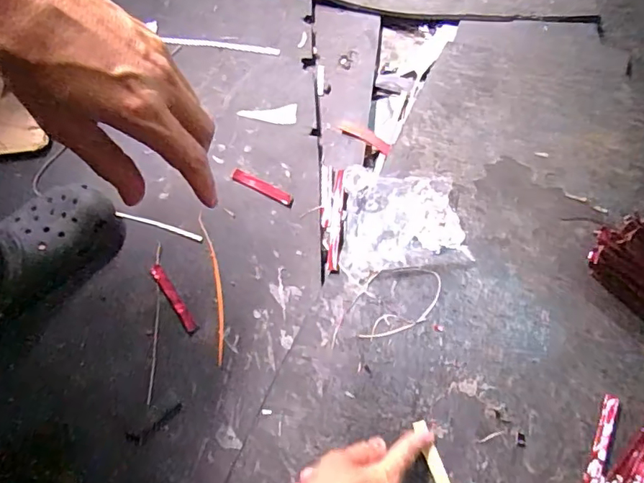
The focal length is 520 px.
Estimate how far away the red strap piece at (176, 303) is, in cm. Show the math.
Endpoints: (152, 265), (195, 333)
True span ≈ 9.1 cm
Apparent span = √((195 - 152)² + (333 - 265)²) = 80 px
Depth = focal length · true span / apparent span = 520 · 9.1 / 80 = 59.1 cm
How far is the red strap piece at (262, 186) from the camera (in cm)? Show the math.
Endpoints: (232, 172), (293, 203)
True span ≈ 8.4 cm
Apparent span = √((293 - 232)² + (203 - 172)²) = 68 px
Depth = focal length · true span / apparent span = 520 · 8.4 / 68 = 64.2 cm
